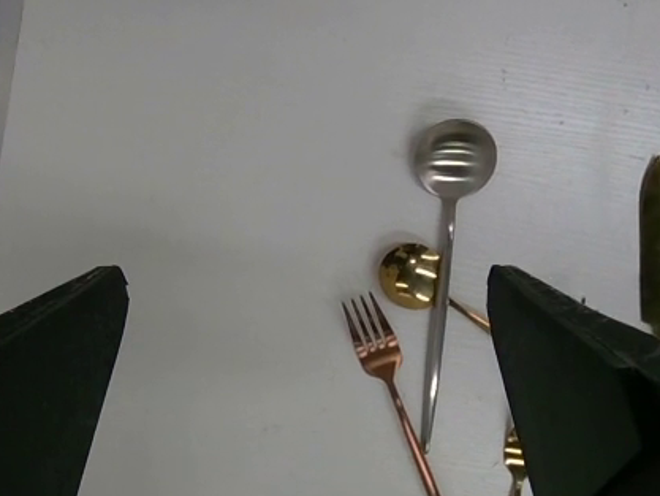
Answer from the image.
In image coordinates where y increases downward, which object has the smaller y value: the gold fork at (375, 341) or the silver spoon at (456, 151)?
the silver spoon

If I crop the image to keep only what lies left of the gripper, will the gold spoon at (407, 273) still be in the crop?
no

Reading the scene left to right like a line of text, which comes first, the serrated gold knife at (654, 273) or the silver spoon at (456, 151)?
the silver spoon

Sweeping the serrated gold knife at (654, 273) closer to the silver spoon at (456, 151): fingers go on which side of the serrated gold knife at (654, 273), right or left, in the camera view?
right

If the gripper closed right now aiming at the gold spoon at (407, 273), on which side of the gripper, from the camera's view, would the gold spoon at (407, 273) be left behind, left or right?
right

